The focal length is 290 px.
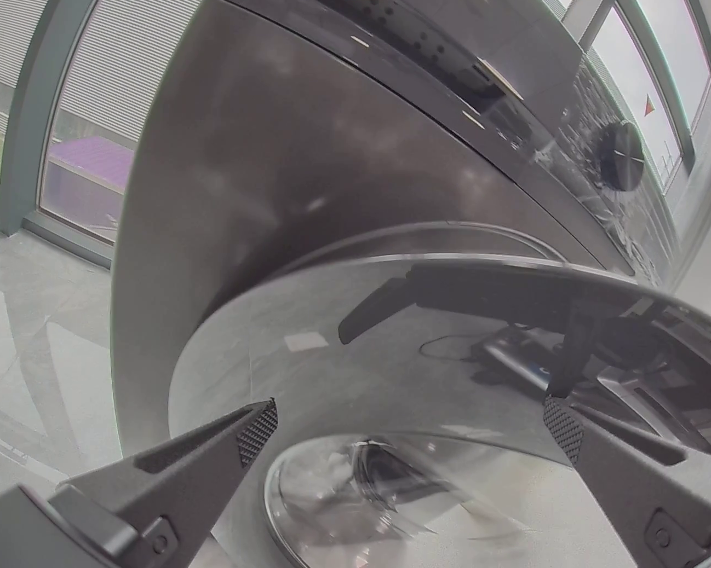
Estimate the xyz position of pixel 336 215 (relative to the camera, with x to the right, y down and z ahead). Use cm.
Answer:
(-1.2, -3.8, 15.9)

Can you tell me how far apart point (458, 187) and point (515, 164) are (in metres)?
0.042

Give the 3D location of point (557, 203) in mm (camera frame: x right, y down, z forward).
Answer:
(146, -58, 169)

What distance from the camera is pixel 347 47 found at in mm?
112

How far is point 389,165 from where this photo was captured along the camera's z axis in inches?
5.79

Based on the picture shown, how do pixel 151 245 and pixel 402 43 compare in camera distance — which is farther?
pixel 151 245

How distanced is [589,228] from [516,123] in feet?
0.400

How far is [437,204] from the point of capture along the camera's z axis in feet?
0.535

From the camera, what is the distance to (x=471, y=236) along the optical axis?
0.179 meters

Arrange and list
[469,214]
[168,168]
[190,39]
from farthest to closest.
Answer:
[469,214]
[168,168]
[190,39]

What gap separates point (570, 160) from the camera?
0.148 meters

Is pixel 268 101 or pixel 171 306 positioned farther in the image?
pixel 171 306

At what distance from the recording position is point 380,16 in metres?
0.104

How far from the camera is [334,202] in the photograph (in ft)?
0.509

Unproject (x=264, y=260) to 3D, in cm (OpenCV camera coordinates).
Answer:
(-5.4, -1.4, 16.8)

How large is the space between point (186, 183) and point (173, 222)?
24 millimetres

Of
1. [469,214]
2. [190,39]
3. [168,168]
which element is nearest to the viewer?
[190,39]

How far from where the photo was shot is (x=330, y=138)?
136 millimetres

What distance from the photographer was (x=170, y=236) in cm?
15.1

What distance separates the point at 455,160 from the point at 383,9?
9.2cm

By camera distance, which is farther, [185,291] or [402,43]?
[185,291]

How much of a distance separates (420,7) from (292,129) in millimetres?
89

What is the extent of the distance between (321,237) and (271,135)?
6.2 cm
